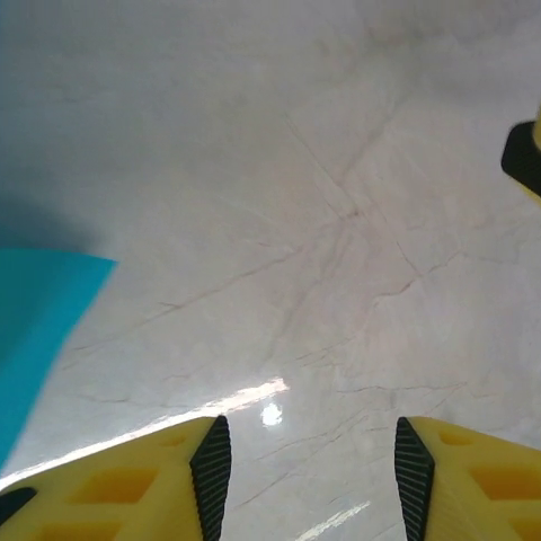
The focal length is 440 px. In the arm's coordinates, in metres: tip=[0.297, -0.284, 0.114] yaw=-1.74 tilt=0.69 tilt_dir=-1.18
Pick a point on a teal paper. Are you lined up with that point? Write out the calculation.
Teal paper: at (19, 299)
Where the gripper would land if lowered straight down: (166, 340)
Gap right in the image ≈ -0.047 m
Gap up in the image ≈ 0.021 m
Image right, in the arm's axes = (cos(yaw), sin(yaw)) = (cos(-1.74), sin(-1.74)) = (-0.168, -0.986)
Image up, in the arm's axes = (-sin(yaw), cos(yaw)) = (0.986, -0.168)
Move = gap right × image right + gap up × image up = -0.047 × (-0.168, -0.986) + 0.021 × (0.986, -0.168) = (0.029, 0.043) m
Target = tip + move = (0.297, -0.284) + (0.029, 0.043) = (0.326, -0.241) m
Length of the move = √(0.029² + 0.043²) = 0.052 m
Lined up (within 0.02 m)? 0.052 ≥ 0.02, so no
